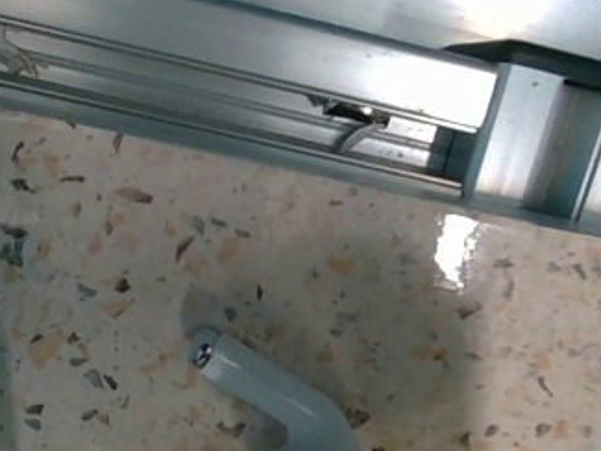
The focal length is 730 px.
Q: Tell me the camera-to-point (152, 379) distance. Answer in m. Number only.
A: 0.098
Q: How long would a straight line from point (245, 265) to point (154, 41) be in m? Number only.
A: 0.032
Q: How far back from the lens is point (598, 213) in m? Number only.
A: 0.105
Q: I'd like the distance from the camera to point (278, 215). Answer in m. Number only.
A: 0.096
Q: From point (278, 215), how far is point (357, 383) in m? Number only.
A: 0.026
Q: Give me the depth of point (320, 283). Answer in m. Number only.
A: 0.098
